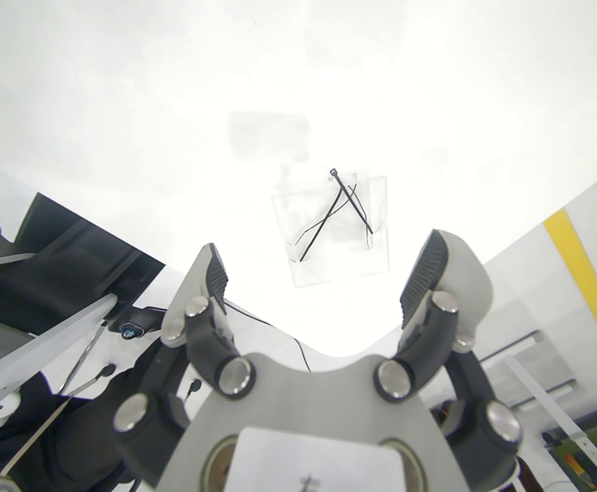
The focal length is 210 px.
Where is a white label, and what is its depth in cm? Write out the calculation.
Position in the image: (270, 460)
Opposite edges: (232, 459), (401, 459)
Span in pixels = 401 − 232 = 169 px
Real span ≈ 3.4 cm
Distance from the camera = focal length × real span / span in pixels = 210 × 3.4 / 169 = 4.2 cm
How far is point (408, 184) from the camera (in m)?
0.21
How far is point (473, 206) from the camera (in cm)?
22.2
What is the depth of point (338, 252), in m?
0.24
